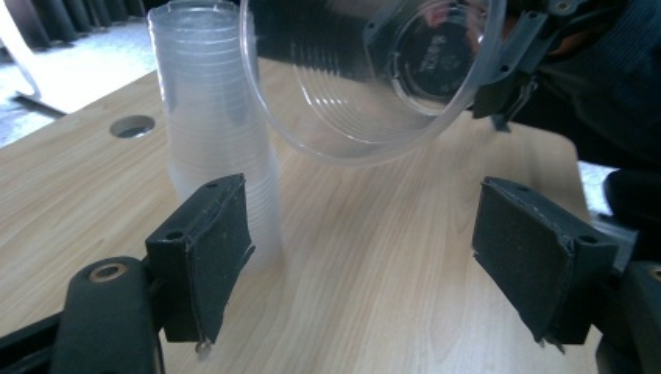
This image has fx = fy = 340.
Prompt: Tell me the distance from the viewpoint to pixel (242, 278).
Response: ~26.9 centimeters

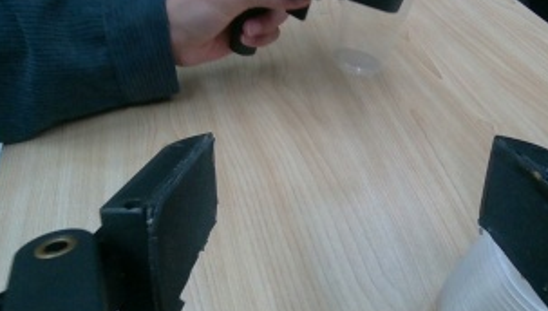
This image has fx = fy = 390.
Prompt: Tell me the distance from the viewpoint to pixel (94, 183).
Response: ~31.4 centimeters

